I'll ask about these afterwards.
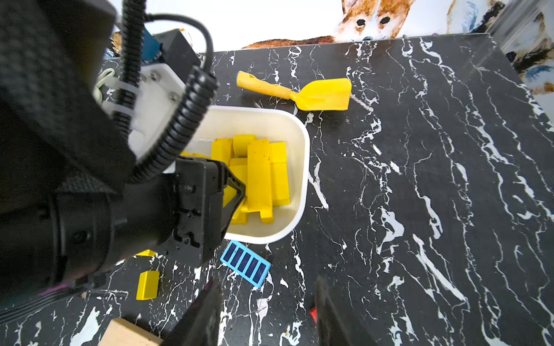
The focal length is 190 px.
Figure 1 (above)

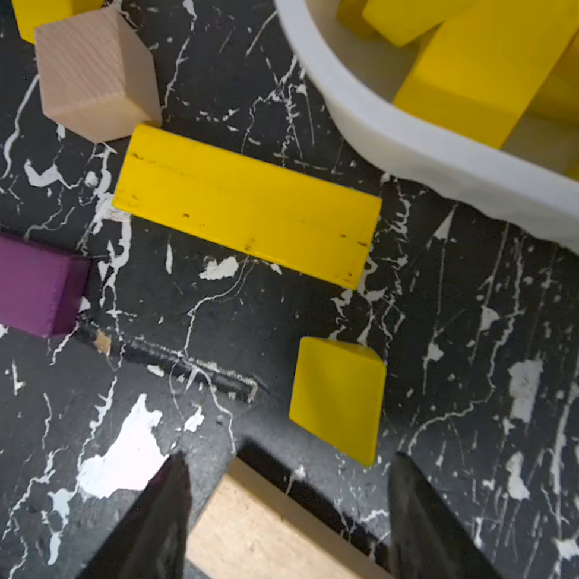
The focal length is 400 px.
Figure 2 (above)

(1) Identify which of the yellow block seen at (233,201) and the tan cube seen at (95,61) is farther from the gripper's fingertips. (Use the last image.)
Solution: The tan cube.
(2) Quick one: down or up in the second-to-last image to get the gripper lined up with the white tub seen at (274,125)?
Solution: Up.
